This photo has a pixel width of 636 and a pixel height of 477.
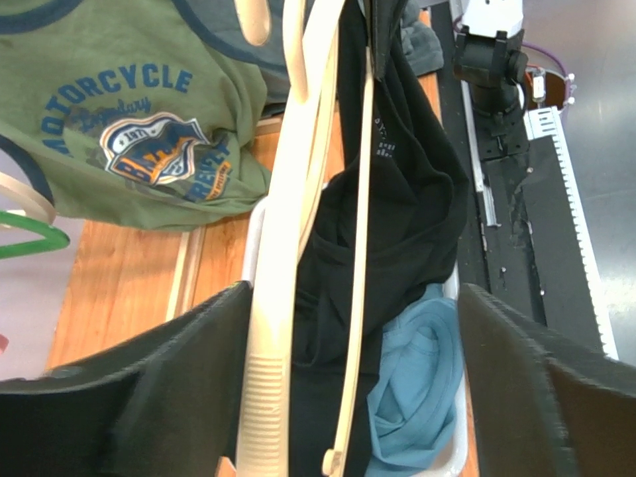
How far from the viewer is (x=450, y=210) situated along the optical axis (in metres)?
0.431

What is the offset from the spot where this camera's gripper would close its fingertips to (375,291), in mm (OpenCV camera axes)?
(48, 36, 301)

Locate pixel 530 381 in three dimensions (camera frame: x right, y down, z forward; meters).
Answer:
(0.043, 0.029, 0.082)

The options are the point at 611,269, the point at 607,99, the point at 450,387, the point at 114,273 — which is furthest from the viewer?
the point at 114,273

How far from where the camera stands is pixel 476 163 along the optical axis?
613 mm

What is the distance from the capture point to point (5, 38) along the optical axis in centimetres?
46.7

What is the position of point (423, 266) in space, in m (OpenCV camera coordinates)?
(0.109, 0.029, 0.438)

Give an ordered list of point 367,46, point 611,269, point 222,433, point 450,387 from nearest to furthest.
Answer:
1. point 222,433
2. point 367,46
3. point 450,387
4. point 611,269

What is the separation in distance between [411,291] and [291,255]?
1.041ft

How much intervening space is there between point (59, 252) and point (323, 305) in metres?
0.596

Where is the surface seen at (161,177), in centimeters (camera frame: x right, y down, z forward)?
(-20.8, -8.1, 59.9)

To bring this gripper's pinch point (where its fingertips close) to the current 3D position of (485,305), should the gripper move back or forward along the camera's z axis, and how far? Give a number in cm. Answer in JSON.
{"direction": "back", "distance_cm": 3.4}

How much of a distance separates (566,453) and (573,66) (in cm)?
70.7

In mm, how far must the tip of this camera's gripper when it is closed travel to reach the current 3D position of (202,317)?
57

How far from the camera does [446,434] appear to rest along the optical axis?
1.293ft

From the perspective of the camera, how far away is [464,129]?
64.7 centimetres

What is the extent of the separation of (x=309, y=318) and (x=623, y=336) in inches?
14.09

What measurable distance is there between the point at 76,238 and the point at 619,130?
94.1 centimetres

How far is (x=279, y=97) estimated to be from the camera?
0.750 metres

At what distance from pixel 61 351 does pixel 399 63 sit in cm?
75.2

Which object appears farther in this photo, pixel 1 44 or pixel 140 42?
pixel 140 42

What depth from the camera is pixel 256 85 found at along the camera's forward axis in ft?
2.119

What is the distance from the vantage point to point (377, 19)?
0.819 ft

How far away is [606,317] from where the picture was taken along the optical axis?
470 millimetres

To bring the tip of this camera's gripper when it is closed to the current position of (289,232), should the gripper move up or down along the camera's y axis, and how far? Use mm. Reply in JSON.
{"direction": "up", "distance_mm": 22}

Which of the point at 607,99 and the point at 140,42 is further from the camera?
the point at 607,99
